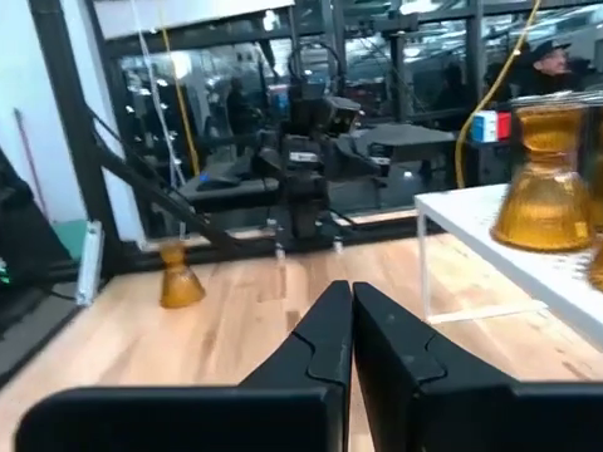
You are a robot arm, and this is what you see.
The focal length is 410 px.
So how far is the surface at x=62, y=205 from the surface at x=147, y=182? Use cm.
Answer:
307.7
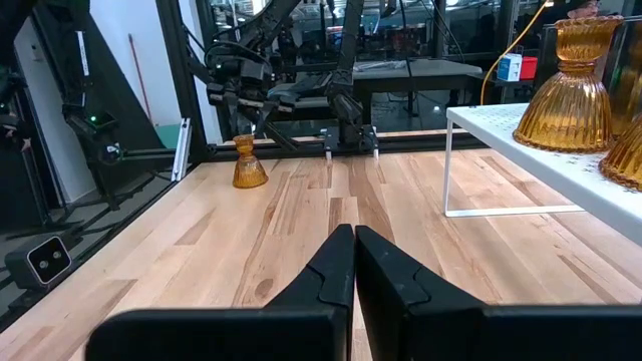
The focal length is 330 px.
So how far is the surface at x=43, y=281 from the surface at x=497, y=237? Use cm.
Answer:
54.2
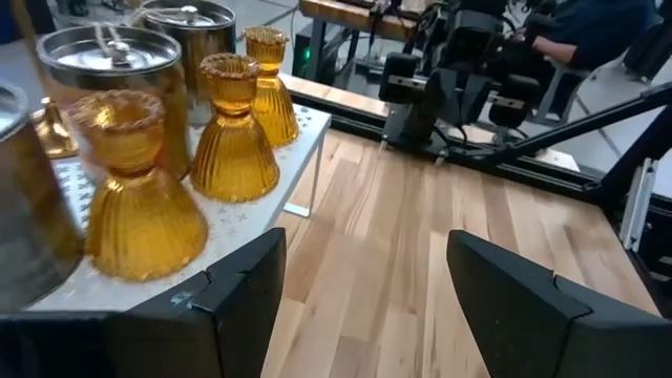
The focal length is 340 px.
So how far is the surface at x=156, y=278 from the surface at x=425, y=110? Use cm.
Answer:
36.2
